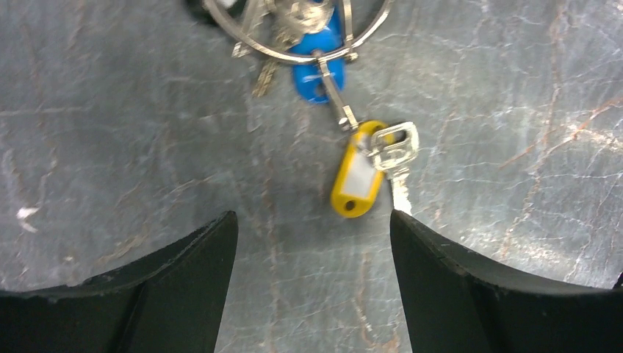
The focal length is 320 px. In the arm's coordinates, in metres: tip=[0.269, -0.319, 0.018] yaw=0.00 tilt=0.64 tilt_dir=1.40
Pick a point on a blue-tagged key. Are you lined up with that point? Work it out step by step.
Blue-tagged key: pixel (325, 40)
Where the gripper would land if it went straight down: (310, 211)
Offset right in the picture ≈ 0.006 m
Offset up in the picture ≈ 0.077 m
Picture right, in the arm's axes = (cos(yaw), sin(yaw)) = (cos(0.00), sin(0.00)) = (1.000, 0.000)
Picture up, in the arm's axes = (-sin(yaw), cos(yaw)) = (0.000, 1.000)
Move = offset right * picture right + offset up * picture up = 0.006 * (1.000, 0.000) + 0.077 * (0.000, 1.000) = (0.006, 0.077) m
Goal = tip + move = (0.269, -0.319) + (0.006, 0.077) = (0.275, -0.242) m
Distance to move = sqrt(0.006^2 + 0.077^2) = 0.077 m
Lined up (within 0.02 m)? 0.077 >= 0.02, so no
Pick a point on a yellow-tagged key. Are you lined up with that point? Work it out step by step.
Yellow-tagged key: pixel (360, 178)
Where the gripper would land if it went straight down: (310, 211)
Offset right in the picture ≈ 0.024 m
Offset up in the picture ≈ 0.016 m
Picture right, in the arm's axes = (cos(yaw), sin(yaw)) = (cos(0.00), sin(0.00)) = (1.000, 0.000)
Picture up, in the arm's axes = (-sin(yaw), cos(yaw)) = (0.000, 1.000)
Move = offset right * picture right + offset up * picture up = 0.024 * (1.000, 0.000) + 0.016 * (0.000, 1.000) = (0.024, 0.016) m
Goal = tip + move = (0.269, -0.319) + (0.024, 0.016) = (0.293, -0.303) m
Distance to move = sqrt(0.024^2 + 0.016^2) = 0.029 m
Lined up (within 0.02 m)? 0.029 >= 0.02, so no
